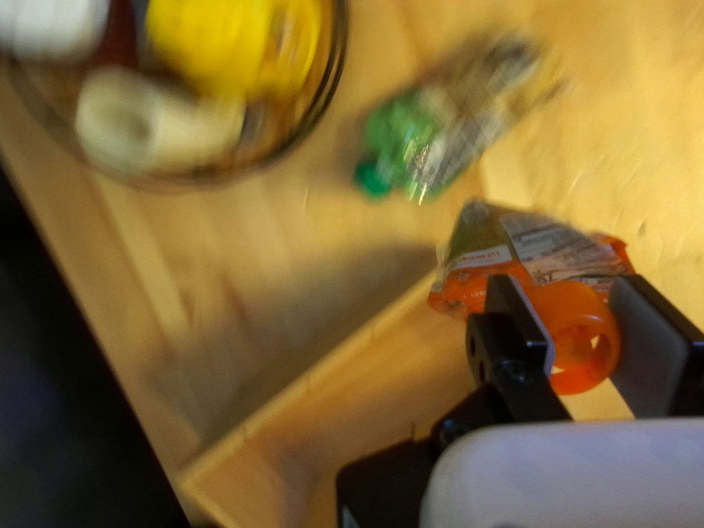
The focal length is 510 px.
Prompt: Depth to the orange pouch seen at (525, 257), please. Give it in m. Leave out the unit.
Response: 0.207

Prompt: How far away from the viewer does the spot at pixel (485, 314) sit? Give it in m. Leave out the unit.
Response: 0.145

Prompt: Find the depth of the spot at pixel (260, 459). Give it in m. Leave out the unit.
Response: 0.456

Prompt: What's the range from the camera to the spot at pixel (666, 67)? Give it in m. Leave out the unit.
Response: 0.341

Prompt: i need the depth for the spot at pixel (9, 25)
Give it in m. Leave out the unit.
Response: 0.220

